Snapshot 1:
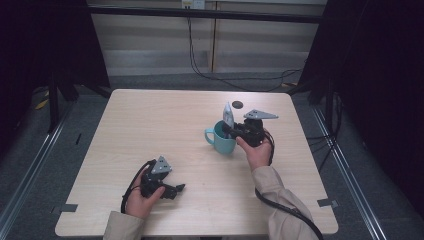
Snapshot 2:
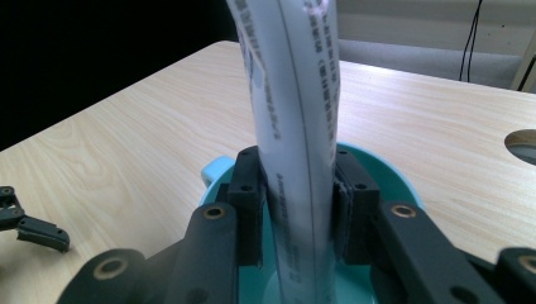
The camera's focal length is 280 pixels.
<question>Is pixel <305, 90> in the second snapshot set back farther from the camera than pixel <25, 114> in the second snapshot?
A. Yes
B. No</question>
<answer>B.</answer>
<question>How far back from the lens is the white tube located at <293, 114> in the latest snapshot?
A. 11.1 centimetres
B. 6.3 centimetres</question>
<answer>B.</answer>
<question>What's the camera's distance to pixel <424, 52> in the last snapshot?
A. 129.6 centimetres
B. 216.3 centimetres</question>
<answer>A.</answer>
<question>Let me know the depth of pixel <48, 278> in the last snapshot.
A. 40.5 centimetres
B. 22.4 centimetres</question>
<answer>B.</answer>
